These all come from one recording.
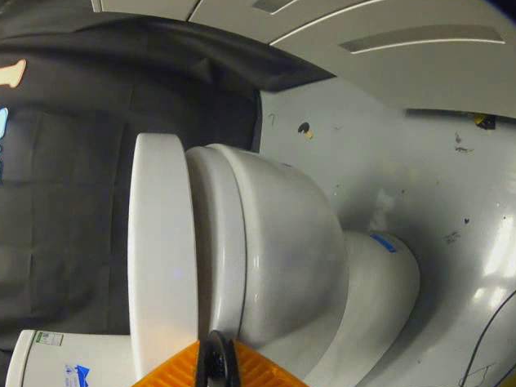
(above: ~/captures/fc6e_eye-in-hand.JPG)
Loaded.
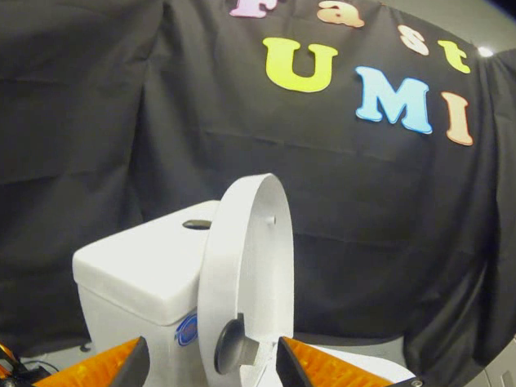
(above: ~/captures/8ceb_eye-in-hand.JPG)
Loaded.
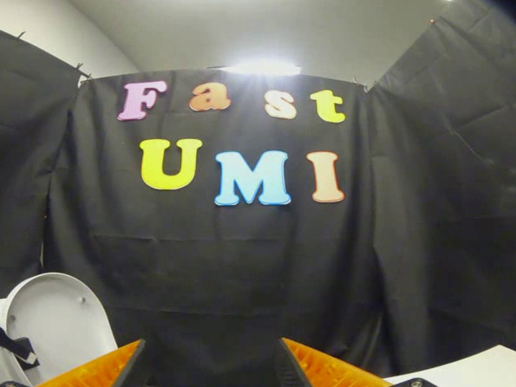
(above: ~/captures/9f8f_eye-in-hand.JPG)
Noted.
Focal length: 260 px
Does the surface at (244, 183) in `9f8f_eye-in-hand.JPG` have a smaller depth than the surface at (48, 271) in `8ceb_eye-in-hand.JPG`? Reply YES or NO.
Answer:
NO
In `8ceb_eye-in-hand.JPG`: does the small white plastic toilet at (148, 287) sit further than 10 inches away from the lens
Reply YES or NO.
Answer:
NO
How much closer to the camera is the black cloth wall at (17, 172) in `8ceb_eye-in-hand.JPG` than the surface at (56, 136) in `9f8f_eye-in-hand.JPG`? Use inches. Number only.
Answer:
24.6
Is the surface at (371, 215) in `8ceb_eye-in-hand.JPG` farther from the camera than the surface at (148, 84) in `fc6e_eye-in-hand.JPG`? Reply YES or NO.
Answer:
YES
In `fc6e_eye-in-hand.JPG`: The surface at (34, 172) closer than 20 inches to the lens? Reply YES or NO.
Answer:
NO
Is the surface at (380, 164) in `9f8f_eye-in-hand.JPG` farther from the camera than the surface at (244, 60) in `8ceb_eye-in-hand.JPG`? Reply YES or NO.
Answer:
YES
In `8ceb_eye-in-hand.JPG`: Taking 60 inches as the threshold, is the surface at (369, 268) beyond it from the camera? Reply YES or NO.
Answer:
NO
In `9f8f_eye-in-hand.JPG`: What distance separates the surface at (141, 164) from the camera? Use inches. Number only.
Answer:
51.8
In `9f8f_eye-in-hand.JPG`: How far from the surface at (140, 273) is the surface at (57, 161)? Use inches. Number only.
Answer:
35.9
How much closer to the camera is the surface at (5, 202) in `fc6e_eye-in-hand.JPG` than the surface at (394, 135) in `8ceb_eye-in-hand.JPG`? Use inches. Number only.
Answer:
13.7
